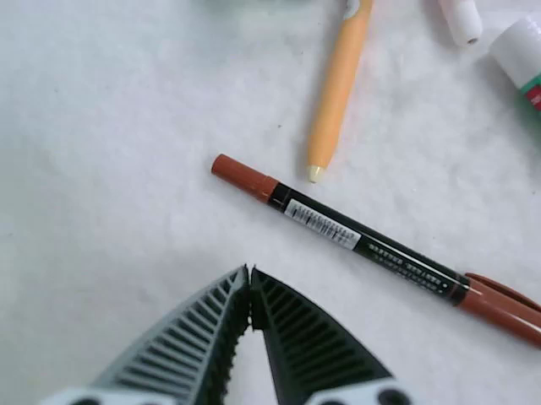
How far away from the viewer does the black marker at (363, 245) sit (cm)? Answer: Roughly 14.8 cm
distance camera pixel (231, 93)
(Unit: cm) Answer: Roughly 17.4 cm
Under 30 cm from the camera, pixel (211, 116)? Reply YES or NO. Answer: YES
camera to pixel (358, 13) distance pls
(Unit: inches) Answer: Roughly 6.6 in
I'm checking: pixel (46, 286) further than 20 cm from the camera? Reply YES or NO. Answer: NO
